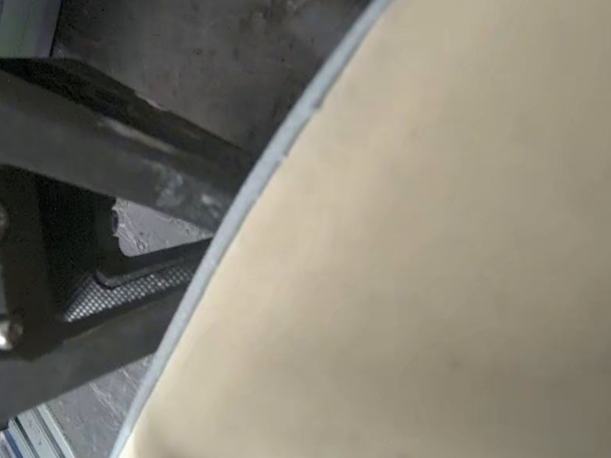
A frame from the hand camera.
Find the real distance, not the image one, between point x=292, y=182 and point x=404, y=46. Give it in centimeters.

About 2.0 cm

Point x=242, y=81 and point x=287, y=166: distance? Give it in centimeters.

About 10.4 cm

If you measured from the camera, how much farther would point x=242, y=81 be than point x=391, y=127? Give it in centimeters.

About 9.9 cm

